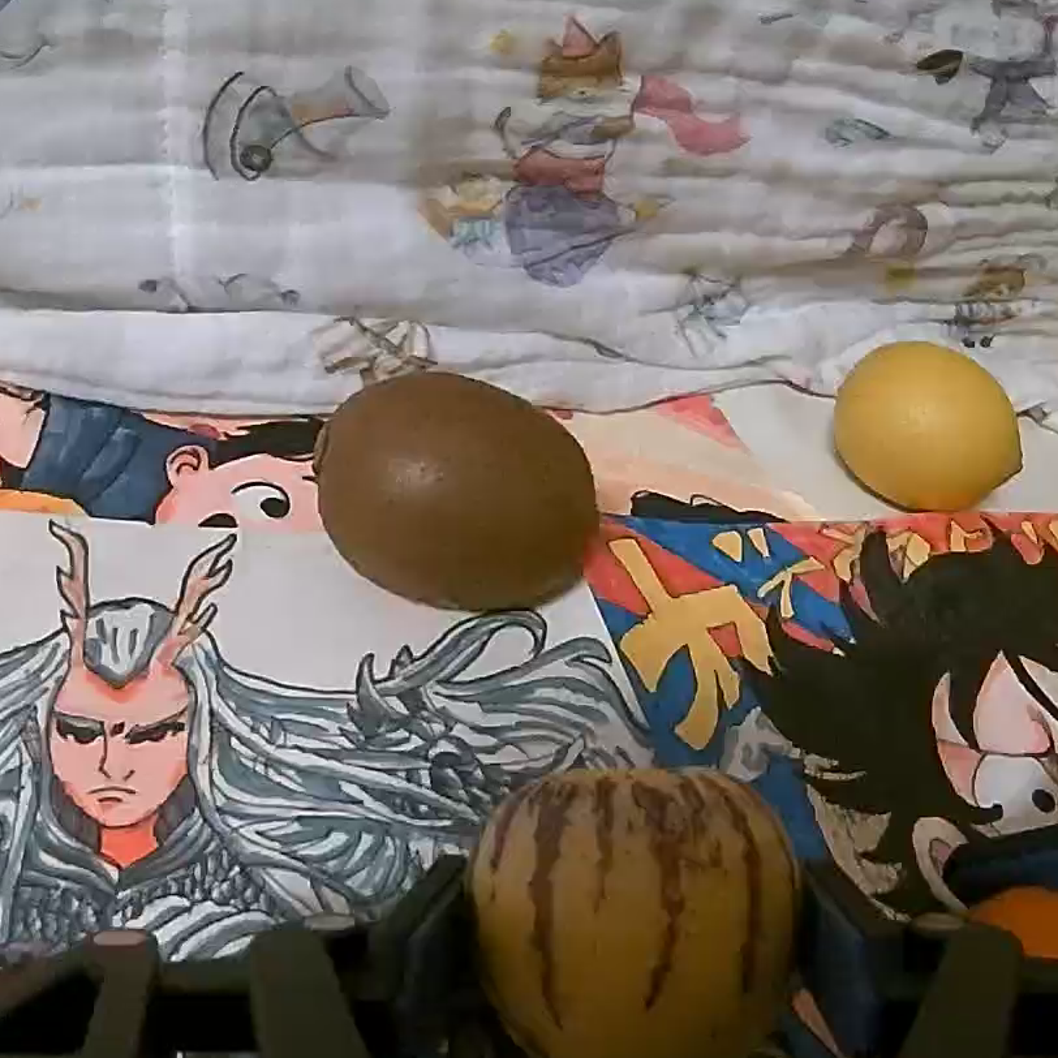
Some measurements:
**The yellow lemon doesn't move. Which way, right or left, does the brown oval kiwi need to travel in the image to reach it?
Options: right | left**
right

**Is the measured width of the brown oval kiwi above 20 centimetres?
Options: Yes | No**
No

**To end up at the brown oval kiwi, does the yellow lemon have to move farther from the camera or closer to it?
Options: farther | closer**
closer

